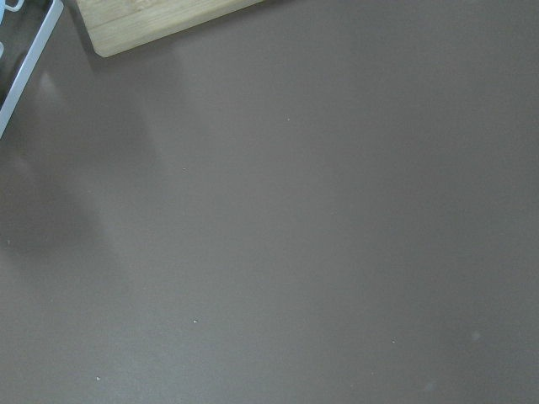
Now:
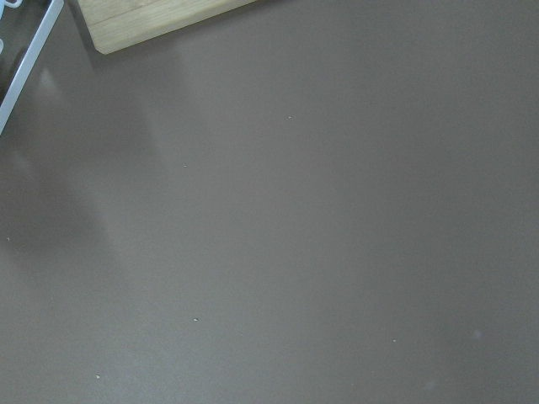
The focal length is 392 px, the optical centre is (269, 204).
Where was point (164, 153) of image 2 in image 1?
[164, 155]
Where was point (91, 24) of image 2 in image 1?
[91, 28]
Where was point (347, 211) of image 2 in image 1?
[346, 213]
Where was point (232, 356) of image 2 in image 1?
[232, 357]
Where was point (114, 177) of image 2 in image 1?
[114, 179]
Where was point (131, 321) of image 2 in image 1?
[131, 322]
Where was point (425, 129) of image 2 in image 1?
[423, 131]
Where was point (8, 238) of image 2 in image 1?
[9, 240]
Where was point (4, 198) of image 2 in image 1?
[4, 200]
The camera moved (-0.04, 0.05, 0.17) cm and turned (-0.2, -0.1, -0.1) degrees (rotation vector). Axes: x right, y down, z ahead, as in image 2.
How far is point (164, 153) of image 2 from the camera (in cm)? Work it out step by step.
Same point in image 1: (164, 155)
Lens distortion: small
With the camera's turn undone = (164, 155) rotated by (0.2, 0.1, 0.1) degrees = (165, 153)
Parallax in x = 165 - 164 = 1 px, too small to triangulate
Depth by eye ≈ 35.2 cm
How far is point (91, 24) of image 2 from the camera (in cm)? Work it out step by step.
Same point in image 1: (91, 28)
Lens distortion: small
With the camera's turn undone = (91, 28) rotated by (0.2, 0.1, 0.1) degrees = (92, 26)
Parallax in y = 26 - 24 = 2 px, too small to triangulate
Depth by eye ≈ 32.5 cm
